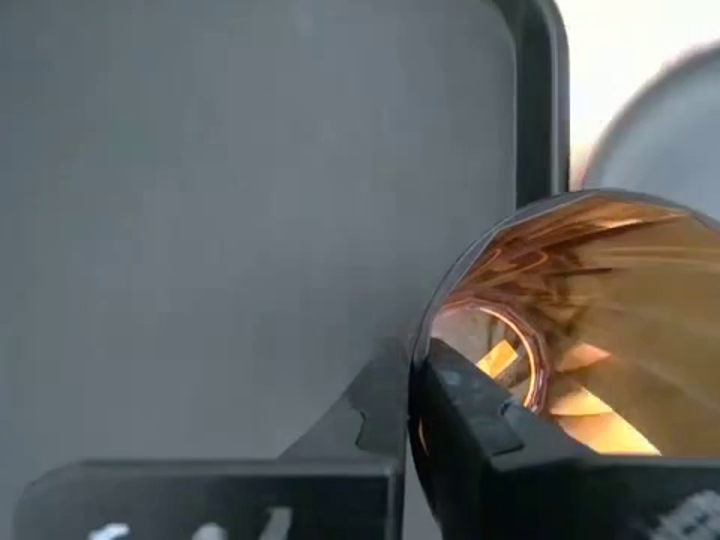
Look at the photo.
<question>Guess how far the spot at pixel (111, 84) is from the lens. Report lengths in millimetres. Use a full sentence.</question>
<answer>In this image, the depth of the spot at pixel (111, 84) is roughly 260mm.</answer>
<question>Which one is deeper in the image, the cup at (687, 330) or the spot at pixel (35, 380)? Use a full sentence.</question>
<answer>Of the spot at pixel (35, 380) and the cup at (687, 330), the one with the larger depth is the spot at pixel (35, 380).</answer>
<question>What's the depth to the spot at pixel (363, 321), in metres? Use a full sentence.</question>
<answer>The range from the camera to the spot at pixel (363, 321) is 0.256m.</answer>
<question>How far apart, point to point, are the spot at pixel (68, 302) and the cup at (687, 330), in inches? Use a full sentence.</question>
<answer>The segment joining the spot at pixel (68, 302) and the cup at (687, 330) has a length of 10.3in.</answer>
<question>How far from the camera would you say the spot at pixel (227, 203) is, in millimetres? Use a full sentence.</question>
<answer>In camera coordinates, the spot at pixel (227, 203) has a depth of 256mm.</answer>
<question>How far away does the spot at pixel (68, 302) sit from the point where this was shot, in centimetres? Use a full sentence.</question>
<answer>From where the picture was taken, the spot at pixel (68, 302) is about 24.7cm away.</answer>
